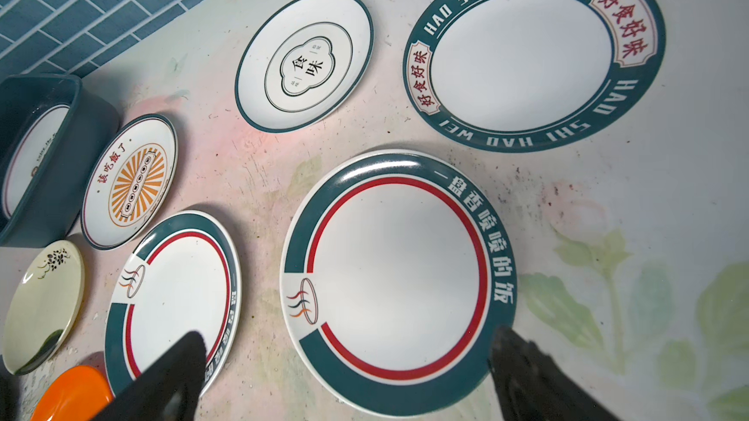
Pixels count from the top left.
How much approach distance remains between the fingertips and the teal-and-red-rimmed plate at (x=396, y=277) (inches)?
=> The teal-and-red-rimmed plate at (x=396, y=277) is 4.6 inches ahead.
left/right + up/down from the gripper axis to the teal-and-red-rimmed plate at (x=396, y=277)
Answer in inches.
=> Go 1.8 inches right and 3.5 inches down.
